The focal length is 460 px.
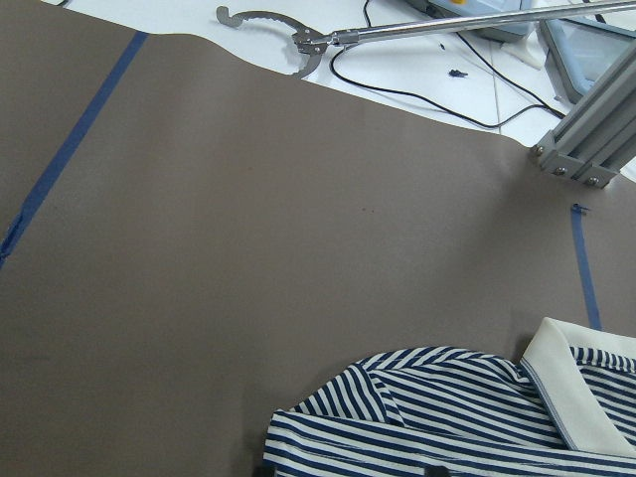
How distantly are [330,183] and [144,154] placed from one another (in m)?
0.137

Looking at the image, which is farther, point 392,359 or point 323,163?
point 323,163

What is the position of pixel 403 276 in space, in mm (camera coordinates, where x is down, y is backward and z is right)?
(25, -327, 60)

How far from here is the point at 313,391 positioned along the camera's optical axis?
26.9 cm

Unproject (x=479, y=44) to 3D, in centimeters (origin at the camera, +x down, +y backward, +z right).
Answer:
(-30.9, -72.4, 25.2)

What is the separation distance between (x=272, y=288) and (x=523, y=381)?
17.1 centimetres

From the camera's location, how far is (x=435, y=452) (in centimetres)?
24.6

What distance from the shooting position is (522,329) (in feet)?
1.083

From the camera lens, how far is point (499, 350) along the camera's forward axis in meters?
0.317

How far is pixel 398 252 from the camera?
337mm

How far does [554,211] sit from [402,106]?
0.868ft

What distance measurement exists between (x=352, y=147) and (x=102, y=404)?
25.8 cm

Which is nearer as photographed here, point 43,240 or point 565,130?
point 43,240

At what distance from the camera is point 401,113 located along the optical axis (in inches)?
16.58

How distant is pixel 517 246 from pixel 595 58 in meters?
0.548

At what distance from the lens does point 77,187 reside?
0.302m

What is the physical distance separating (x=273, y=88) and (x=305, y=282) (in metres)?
0.185

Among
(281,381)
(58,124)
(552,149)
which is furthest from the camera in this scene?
(552,149)

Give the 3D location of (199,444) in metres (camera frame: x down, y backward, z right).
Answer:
(0.106, -0.240, -0.062)

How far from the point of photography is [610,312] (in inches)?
14.09

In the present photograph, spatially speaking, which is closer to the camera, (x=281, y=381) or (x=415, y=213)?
(x=281, y=381)

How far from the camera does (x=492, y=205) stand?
0.386 metres

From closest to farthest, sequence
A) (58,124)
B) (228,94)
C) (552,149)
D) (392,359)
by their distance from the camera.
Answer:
1. (392,359)
2. (58,124)
3. (228,94)
4. (552,149)
